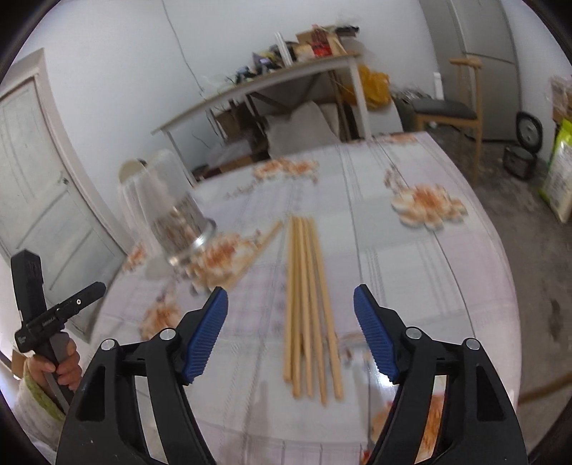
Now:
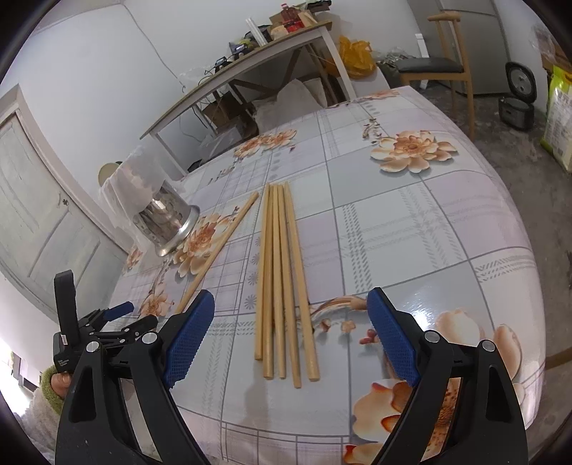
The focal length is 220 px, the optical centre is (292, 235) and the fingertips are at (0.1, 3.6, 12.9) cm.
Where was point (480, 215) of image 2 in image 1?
[480, 272]
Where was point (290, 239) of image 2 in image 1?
[317, 274]
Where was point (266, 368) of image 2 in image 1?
[296, 387]
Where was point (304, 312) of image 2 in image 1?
[331, 341]
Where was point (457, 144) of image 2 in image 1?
[467, 204]
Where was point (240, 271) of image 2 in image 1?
[265, 297]
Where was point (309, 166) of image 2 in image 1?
[333, 205]
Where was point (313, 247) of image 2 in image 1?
[339, 284]
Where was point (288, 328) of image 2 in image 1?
[316, 354]
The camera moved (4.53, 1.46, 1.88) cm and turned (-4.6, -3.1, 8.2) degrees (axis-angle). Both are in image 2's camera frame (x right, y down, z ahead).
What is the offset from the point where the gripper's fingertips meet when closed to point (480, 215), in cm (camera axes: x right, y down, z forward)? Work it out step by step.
Same point in image 1: (480, 272)
Lens distortion: too large to triangulate
Estimated depth ≈ 13.2 cm
Right of the camera ≈ 15.6 cm
Down from the camera ≈ -1.7 cm
From the fingertips = (right, down, depth) - fingertips = (15.6, -1.7, 13.2) - (0.1, 3.6, 12.9) = (15.5, -5.3, 0.3) cm
Would the fingertips close on that exact spot? no
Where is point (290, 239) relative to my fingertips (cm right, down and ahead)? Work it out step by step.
Same point in image 1: (317, 274)
Lens distortion: small
Corrected for the turn = (317, 274) rotated by (4.6, 3.1, -8.2) degrees = (333, 252)
Shift in x = 333 - 290 = 43 px
Pixels from centre = 333 - 292 = 41 px
Depth = (focal length * move right - pixels from centre * move ahead) / shift = (220 * 4.53 - 41 * 1.88) / 43 = (996.6 - 77.08) / 43 = 919.52 / 43 = 21.4 cm
Right of the camera = (x - centre x) * depth / focal length = (290 - 292) * 21.4 / 220 = -0.2 cm
Down from the camera = (y - centre y) * depth / focal length = (239 - 235) * 21.4 / 220 = 0.4 cm
From the fingertips = (right, down, depth) - fingertips = (-0.2, 0.4, 21.4) - (0.1, 3.6, 12.9) = (-0.3, -3.2, 8.5) cm
Would the fingertips close on that exact spot? no
